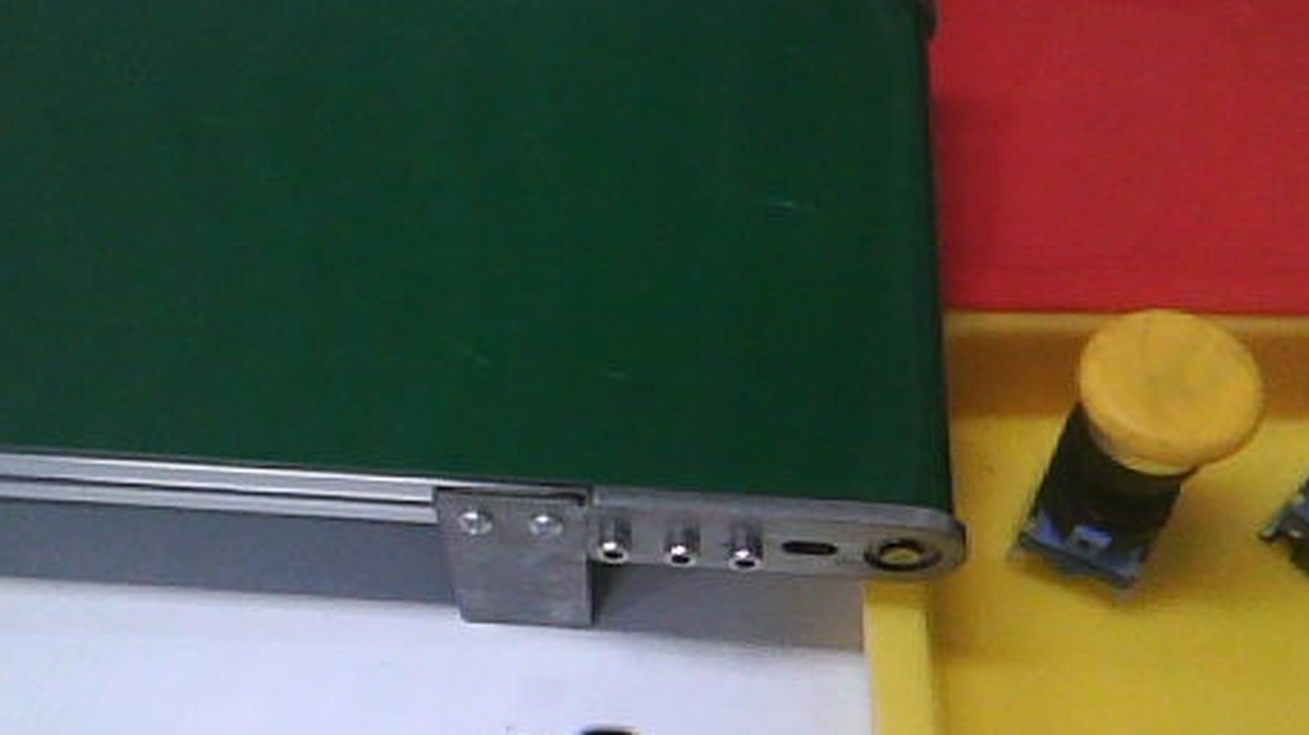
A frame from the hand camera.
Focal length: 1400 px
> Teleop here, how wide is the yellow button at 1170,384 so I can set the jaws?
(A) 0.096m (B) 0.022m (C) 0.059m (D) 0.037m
(D) 0.037m
